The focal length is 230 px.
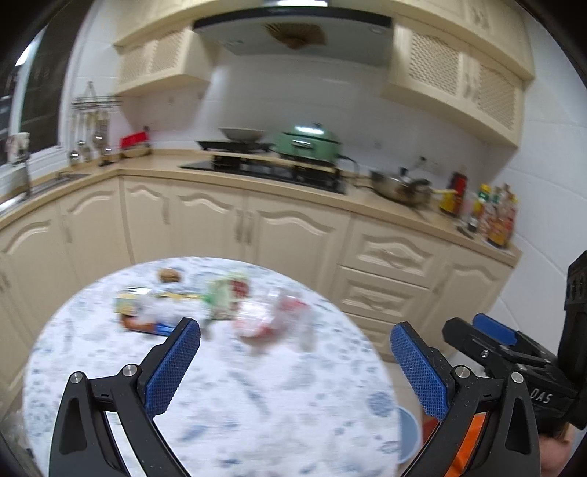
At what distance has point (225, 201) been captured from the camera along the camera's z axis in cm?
95.8

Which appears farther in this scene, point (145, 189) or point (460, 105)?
point (145, 189)

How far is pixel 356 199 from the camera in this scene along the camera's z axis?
0.85 metres

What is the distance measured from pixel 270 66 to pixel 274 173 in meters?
0.81

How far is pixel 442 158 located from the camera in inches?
41.66

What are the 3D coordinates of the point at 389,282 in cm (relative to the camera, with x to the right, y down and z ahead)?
(39.9, 13.7, 89.1)

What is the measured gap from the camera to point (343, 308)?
1.01 m

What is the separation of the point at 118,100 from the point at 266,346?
1815mm

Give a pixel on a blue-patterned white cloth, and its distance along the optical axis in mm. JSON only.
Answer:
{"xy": [227, 396], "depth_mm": 258}

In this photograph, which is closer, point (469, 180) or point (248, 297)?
point (248, 297)

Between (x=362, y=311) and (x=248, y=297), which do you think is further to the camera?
(x=362, y=311)

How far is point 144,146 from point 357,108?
4.994 ft

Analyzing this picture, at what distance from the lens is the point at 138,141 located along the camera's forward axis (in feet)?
4.40

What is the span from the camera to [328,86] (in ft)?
3.58

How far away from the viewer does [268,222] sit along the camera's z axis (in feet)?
3.09

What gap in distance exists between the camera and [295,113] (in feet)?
4.02

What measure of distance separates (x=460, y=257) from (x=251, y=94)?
4.819 ft

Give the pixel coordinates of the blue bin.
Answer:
[409, 433]

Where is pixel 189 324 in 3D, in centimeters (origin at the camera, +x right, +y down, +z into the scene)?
(-4.8, 3.6, 9.7)
